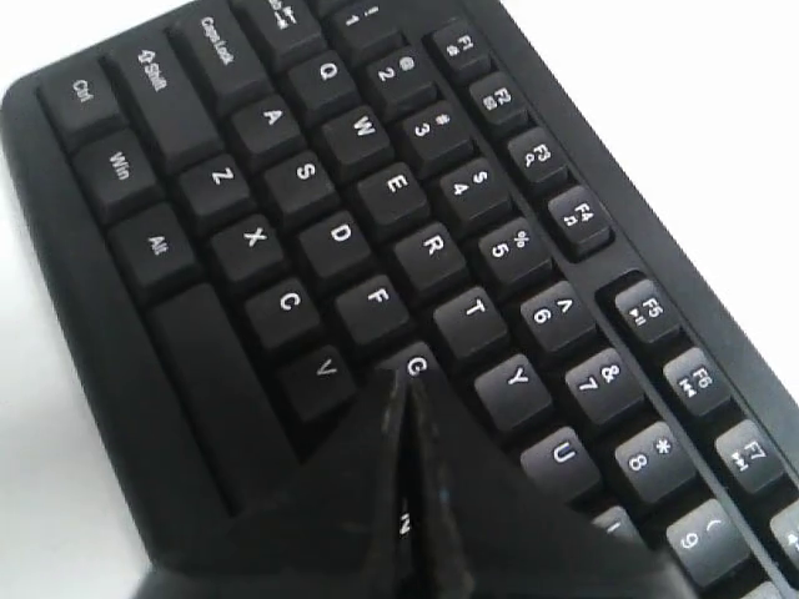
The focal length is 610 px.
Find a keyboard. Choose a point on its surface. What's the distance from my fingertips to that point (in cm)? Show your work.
Where the fingertips would meet: pixel (406, 446), depth ≈ 12.0 cm
Keyboard: pixel (295, 196), depth ≈ 15.4 cm
Forward = object depth - fingertip depth = 15.4 - 12.0 = 3.4 cm
Right of the fingertips ≈ -2.7 cm
Down from the fingertips ≈ -5.3 cm
Total distance = √(forward² + right² + down²) = √(3.4² + (-2.7)² + (-5.3)²) = 6.9 cm
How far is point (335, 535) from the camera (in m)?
0.060
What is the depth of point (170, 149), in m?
0.157
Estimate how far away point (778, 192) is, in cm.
18.5
